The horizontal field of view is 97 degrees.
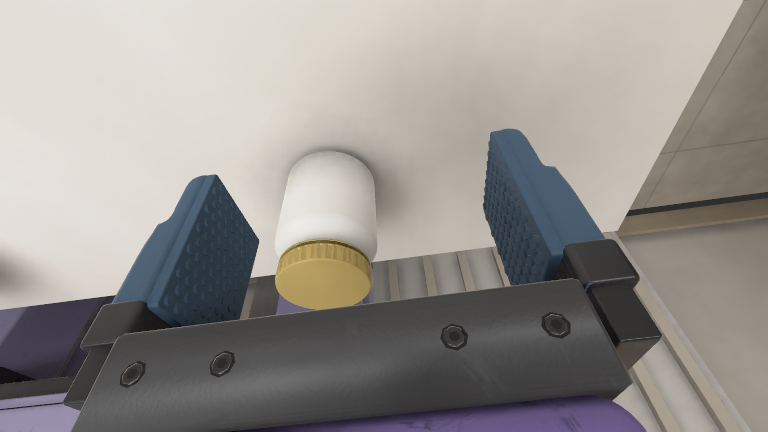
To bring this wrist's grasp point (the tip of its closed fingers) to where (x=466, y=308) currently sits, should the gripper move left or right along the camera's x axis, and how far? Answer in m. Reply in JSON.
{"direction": "right", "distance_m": 0.025}

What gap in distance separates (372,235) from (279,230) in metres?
0.06

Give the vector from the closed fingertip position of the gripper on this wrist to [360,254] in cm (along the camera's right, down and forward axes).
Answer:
(-0.5, 3.3, 7.9)

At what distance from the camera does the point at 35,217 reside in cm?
29.4

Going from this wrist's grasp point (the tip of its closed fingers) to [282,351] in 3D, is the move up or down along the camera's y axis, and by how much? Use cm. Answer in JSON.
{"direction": "down", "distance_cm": 3.4}

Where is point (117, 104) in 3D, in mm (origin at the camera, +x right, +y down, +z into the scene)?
(-176, -73, 225)

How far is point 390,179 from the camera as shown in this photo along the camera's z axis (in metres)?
0.28

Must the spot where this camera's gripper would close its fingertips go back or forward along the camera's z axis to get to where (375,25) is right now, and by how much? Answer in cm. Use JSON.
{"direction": "forward", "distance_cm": 6.8}

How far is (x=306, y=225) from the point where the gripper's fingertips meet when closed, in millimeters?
89

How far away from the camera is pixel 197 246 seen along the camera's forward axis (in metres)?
0.10

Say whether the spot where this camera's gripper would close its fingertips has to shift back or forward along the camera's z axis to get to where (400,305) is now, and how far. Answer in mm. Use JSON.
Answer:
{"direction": "back", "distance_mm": 64}

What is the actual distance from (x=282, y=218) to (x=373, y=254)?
0.07 metres

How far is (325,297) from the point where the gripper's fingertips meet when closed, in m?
0.12

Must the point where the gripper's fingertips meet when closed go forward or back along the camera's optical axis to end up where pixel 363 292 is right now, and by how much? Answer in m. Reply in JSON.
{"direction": "forward", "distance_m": 0.091}

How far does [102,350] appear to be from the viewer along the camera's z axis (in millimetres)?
78

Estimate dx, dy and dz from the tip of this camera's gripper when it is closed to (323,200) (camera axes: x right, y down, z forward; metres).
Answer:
(-0.030, -0.001, 0.088)

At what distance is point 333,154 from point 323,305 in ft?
0.36

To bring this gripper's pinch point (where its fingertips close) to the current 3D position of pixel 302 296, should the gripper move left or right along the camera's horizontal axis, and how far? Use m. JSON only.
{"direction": "left", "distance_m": 0.044}

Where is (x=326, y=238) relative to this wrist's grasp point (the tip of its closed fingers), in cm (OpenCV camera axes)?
(-2.6, 2.3, 7.7)

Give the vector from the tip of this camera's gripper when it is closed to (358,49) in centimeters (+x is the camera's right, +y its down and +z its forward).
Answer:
(-0.7, -9.2, 7.7)
